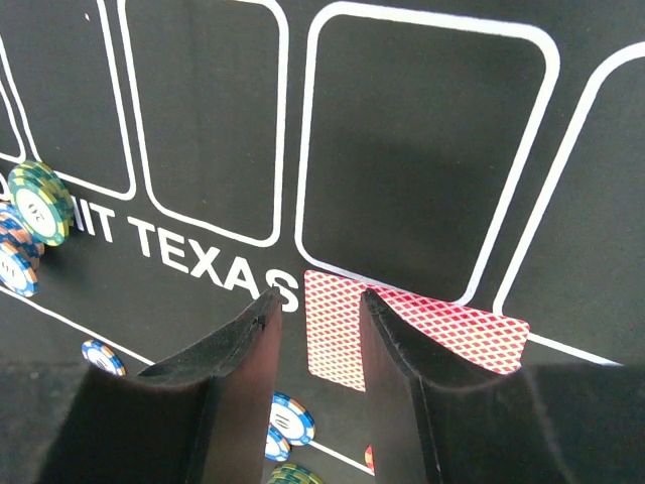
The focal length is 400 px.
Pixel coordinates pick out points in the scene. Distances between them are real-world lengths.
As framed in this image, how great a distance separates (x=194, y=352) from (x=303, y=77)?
92 mm

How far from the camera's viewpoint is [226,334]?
9.9 centimetres

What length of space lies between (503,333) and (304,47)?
12.0cm

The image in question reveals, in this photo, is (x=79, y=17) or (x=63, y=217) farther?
(x=63, y=217)

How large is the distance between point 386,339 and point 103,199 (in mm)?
174

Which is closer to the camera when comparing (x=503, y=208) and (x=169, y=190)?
(x=503, y=208)

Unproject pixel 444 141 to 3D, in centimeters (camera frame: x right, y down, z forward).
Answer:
(3.7, -3.2, 12.0)

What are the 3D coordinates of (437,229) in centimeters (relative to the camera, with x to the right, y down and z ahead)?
(3.9, -0.6, 13.4)

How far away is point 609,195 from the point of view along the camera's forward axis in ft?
0.356

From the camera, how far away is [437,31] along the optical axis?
10.7 centimetres

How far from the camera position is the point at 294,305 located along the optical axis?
0.593 ft

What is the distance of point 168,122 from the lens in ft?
0.528

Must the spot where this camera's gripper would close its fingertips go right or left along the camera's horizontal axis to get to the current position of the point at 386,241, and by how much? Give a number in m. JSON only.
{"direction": "right", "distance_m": 0.025}

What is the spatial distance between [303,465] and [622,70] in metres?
0.249

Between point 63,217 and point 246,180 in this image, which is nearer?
point 246,180

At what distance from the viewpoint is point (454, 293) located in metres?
0.144

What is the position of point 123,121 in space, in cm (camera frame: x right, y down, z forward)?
(-8.7, -5.4, 17.1)

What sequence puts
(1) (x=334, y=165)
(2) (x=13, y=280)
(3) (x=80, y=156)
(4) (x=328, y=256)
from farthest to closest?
(2) (x=13, y=280), (3) (x=80, y=156), (4) (x=328, y=256), (1) (x=334, y=165)

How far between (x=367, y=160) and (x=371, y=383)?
7.1 centimetres

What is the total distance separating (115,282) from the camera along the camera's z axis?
0.774 ft

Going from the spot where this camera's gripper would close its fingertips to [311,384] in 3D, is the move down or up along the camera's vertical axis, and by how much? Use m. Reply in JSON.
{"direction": "down", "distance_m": 0.052}

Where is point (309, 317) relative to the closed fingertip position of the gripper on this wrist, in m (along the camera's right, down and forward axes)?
(-0.004, 0.013, 0.031)

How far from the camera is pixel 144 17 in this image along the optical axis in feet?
0.469

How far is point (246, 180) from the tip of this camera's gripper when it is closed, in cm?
5.5

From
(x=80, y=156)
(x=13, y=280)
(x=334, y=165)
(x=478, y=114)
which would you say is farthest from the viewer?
(x=13, y=280)

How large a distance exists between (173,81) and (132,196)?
0.067 meters

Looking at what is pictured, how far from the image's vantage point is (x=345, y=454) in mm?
221
